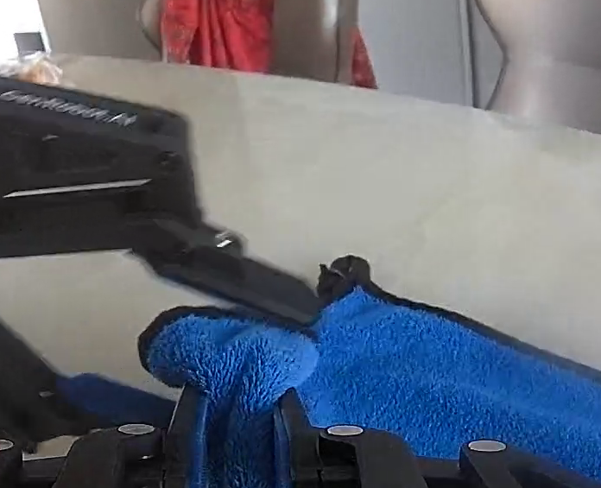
**whats closer to the camera the spot at (444, 373) or the spot at (122, 351)
Options: the spot at (122, 351) | the spot at (444, 373)**
the spot at (444, 373)

**What depth does the camera see the spot at (349, 250) at?
Options: 359mm | 623mm | 1081mm | 207mm**
359mm

**Camera-to-spot at (354, 297) range?
Options: 448mm | 296mm**
296mm

**From this vantage point, how far off is the spot at (394, 343)?
Options: 136mm | 266mm**
266mm

**Distance of the spot at (394, 343) relative to the spot at (384, 250)?
Options: 96mm | 186mm**
96mm

**Compute the depth of the spot at (384, 250) in camera coordinates.
Options: 167mm | 1601mm | 354mm | 753mm**
354mm

**From this vantage point, how far off is the spot at (380, 70)?
Options: 3057mm | 6264mm | 1492mm | 12837mm**
1492mm

